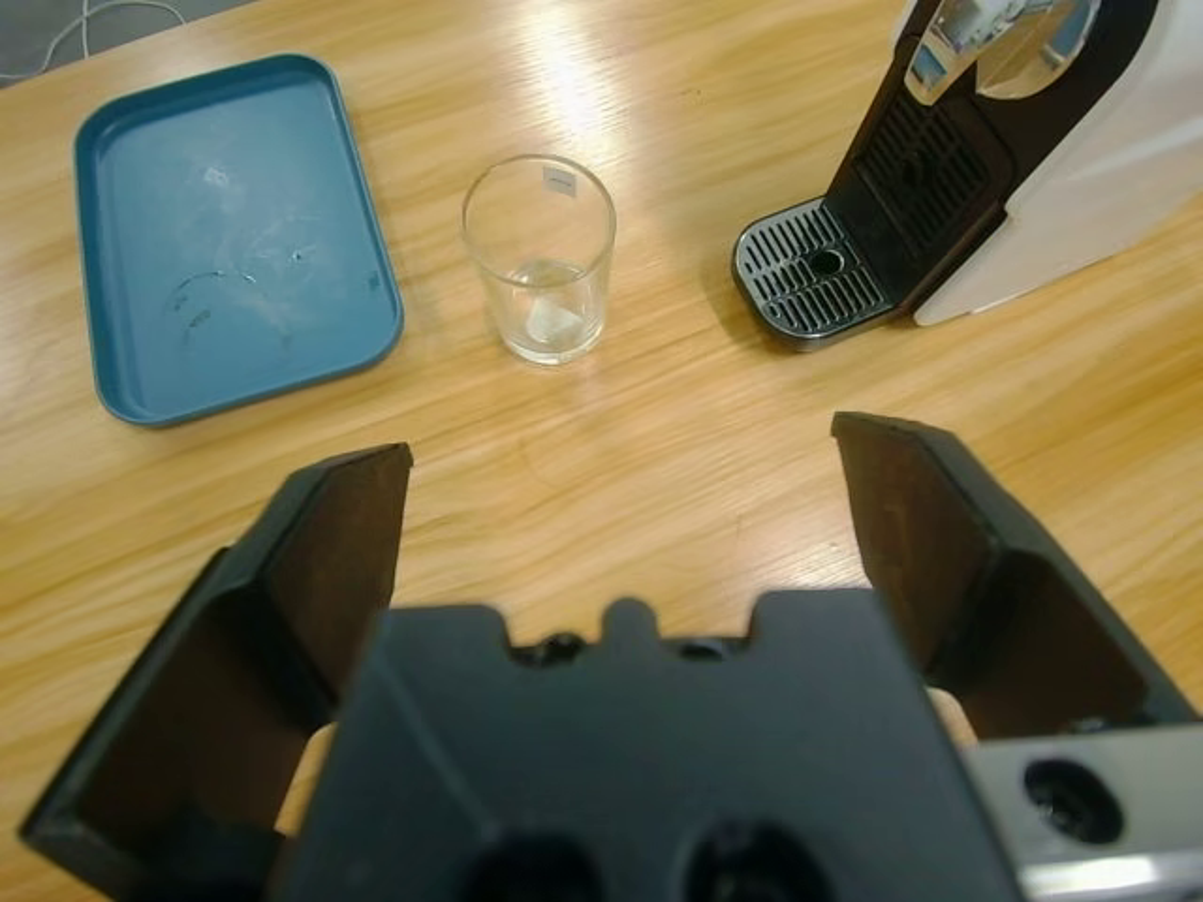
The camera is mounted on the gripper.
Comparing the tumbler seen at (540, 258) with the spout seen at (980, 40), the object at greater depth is the tumbler.
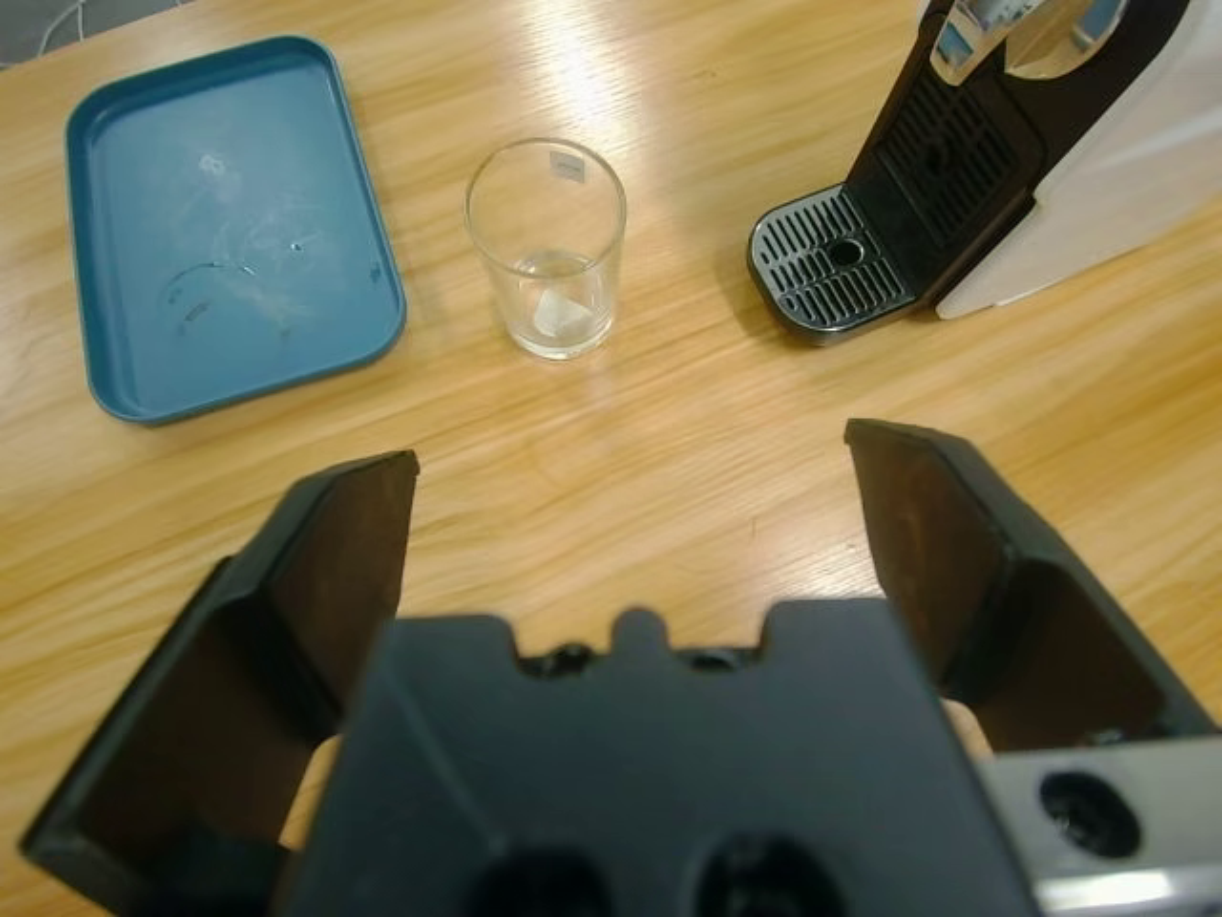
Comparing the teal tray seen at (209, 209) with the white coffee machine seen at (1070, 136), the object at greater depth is the teal tray.
